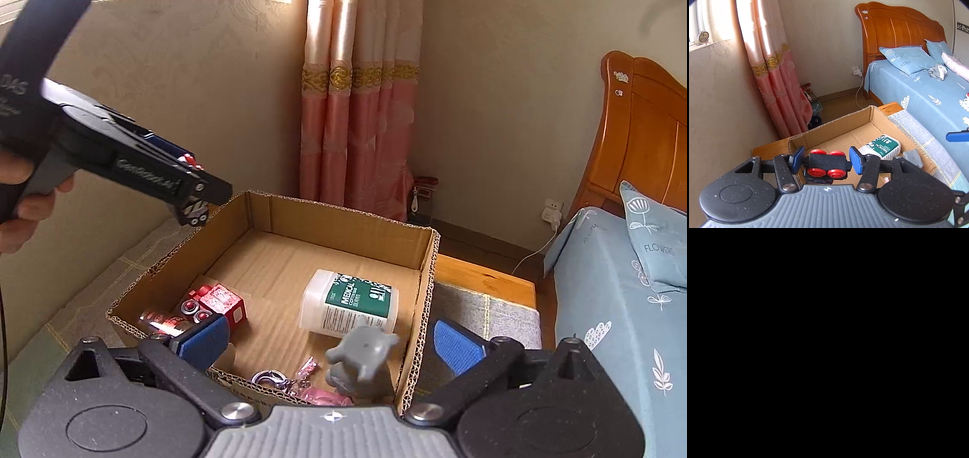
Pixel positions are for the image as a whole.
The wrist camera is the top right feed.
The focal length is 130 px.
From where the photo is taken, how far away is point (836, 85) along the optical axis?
142.8cm

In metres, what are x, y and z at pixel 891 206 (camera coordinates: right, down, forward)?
(0.029, 0.040, 0.043)

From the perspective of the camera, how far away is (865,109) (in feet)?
1.17

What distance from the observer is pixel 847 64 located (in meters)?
1.31

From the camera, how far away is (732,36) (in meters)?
0.34

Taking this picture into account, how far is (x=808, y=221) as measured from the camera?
3.9 cm

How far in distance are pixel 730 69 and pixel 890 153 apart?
0.53 meters

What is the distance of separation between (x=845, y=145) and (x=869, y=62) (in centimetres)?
108.5

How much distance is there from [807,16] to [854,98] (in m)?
1.01

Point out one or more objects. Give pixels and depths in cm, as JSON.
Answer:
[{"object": "headboard", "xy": [899, 30], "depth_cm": 102.2}, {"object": "desk", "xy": [916, 133], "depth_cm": 34.7}, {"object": "black toy wagon", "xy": [826, 164], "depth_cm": 12.5}]

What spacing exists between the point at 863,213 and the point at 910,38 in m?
1.71

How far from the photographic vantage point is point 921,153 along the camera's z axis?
0.22 meters

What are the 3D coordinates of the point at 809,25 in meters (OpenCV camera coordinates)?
(-0.161, -0.828, 0.963)

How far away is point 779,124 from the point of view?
2.239ft

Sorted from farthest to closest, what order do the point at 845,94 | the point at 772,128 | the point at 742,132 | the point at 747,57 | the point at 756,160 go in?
the point at 845,94 → the point at 772,128 → the point at 747,57 → the point at 742,132 → the point at 756,160

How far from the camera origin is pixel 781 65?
585 millimetres

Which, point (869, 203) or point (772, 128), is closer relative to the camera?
point (869, 203)

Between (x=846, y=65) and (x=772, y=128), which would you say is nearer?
(x=772, y=128)
